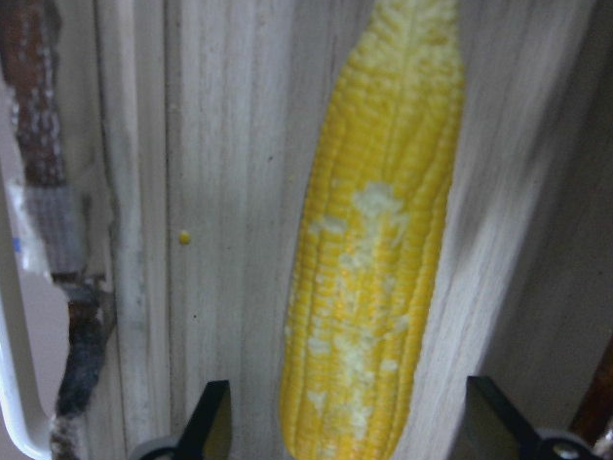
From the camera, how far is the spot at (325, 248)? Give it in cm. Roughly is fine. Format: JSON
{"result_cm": 13}
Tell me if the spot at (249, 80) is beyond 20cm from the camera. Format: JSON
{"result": false}
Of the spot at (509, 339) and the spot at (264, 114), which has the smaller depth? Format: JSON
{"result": "spot at (264, 114)"}
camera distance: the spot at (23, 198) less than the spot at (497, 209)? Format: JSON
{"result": true}
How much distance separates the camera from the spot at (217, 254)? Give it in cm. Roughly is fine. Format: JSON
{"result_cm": 18}
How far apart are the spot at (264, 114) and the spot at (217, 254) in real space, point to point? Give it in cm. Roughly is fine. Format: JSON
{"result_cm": 6}
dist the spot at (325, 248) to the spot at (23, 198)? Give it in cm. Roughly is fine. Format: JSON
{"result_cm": 8}
